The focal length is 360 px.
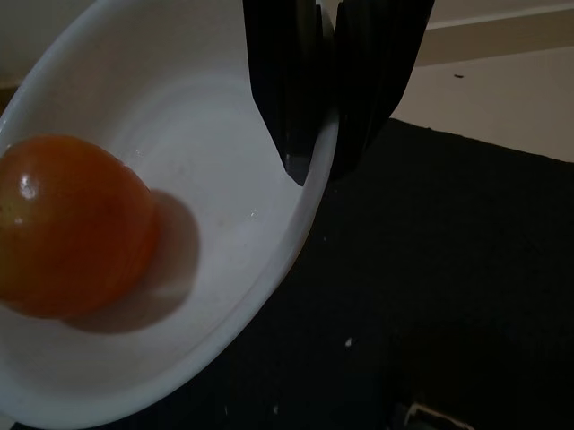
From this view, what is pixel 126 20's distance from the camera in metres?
0.152

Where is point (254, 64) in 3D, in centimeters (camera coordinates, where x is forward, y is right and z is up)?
(6.8, -0.6, 3.0)

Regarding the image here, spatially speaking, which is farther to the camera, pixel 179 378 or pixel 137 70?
pixel 137 70

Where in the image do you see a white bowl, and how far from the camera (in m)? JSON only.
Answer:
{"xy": [206, 233], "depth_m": 0.136}

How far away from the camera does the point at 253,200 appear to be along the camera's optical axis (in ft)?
0.426

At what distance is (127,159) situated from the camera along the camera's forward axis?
16.9cm

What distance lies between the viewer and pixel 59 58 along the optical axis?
0.159 m

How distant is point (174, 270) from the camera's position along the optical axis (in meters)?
0.135

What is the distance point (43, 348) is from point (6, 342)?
0.039 feet

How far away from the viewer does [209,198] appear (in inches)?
5.54

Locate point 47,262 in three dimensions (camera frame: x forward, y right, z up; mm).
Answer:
(109, -74, -13)

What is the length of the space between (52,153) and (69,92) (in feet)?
0.220

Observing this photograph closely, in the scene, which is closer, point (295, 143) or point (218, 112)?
point (295, 143)

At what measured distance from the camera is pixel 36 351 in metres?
0.120

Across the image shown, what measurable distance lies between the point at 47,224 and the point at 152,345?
51 mm

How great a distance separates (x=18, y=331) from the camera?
12.4 centimetres

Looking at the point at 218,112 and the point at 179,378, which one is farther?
the point at 218,112

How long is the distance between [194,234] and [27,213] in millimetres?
54
